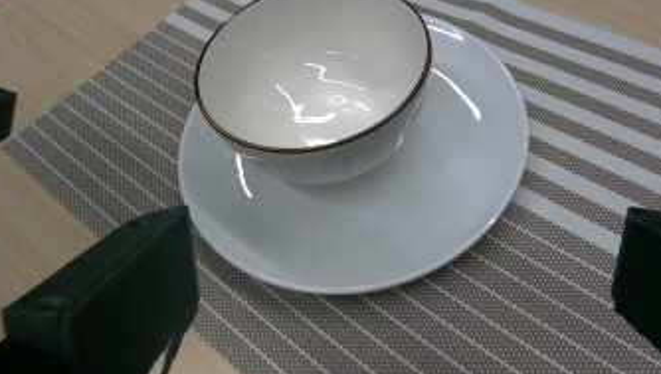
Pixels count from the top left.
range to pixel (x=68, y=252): 26.4 cm
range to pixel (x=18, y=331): 5.7 cm
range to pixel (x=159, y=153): 29.1 cm
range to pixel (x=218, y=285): 23.4 cm
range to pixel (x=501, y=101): 24.2 cm
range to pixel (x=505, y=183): 21.4 cm
